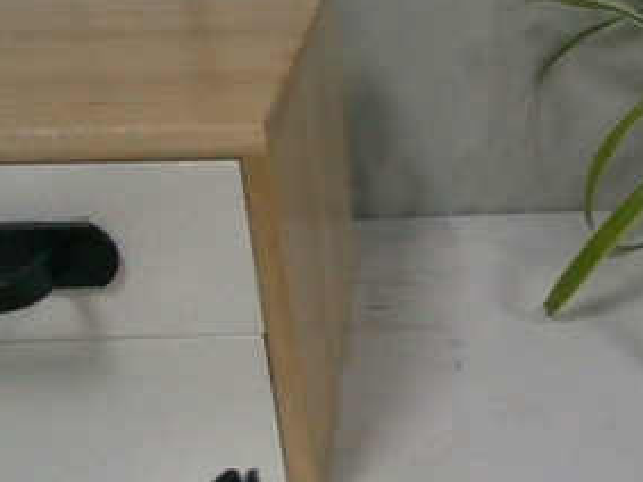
Looking through the camera, point (107, 139) is about 34.8 cm away.
distance from point (294, 176) to point (573, 430) is roughly 21.9 cm
Judging by eye, point (635, 14) is 56.6 cm from the camera.
Relative to the camera, point (303, 135) sits at a depth of 43.0 cm.
From the viewpoint of this photo, point (10, 210) is 36.6 cm away.
Point (544, 358) is at a depth of 54.6 cm.
Between point (573, 430) and point (294, 176), the object deeper in the scene is point (573, 430).
